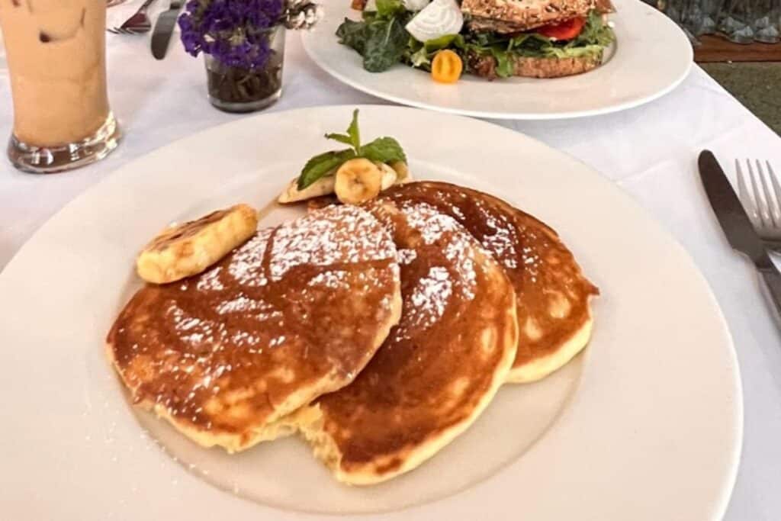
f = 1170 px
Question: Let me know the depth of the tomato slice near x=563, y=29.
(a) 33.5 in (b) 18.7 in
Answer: (a)

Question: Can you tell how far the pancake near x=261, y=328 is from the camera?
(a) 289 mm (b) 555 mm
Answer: (b)

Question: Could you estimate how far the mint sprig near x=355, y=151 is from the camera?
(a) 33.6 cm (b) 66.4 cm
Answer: (b)

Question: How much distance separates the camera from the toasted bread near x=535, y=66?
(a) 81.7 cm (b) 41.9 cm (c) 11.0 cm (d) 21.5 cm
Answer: (a)

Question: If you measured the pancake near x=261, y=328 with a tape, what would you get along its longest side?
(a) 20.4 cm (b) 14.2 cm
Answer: (b)

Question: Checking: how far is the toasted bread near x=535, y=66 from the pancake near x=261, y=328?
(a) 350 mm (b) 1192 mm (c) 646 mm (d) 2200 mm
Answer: (a)

